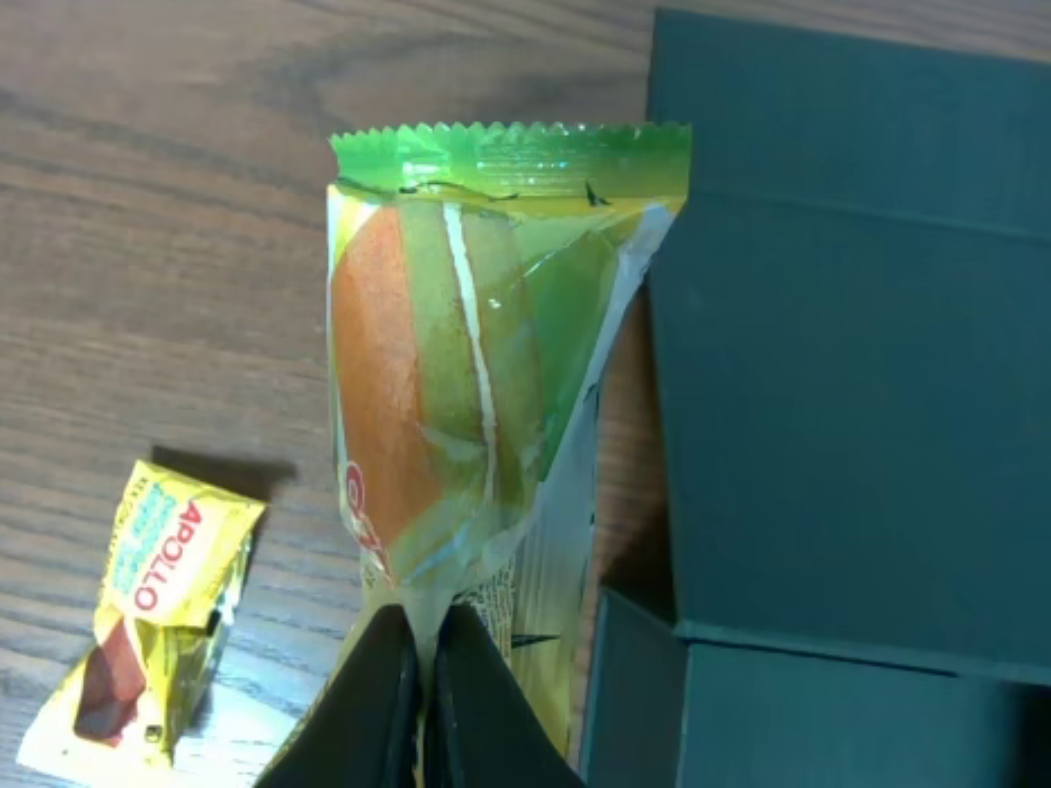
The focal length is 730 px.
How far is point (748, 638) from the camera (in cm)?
19.8
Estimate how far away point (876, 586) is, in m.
0.209
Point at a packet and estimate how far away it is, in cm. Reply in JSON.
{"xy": [109, 723], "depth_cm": 24.4}
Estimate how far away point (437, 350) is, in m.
0.087
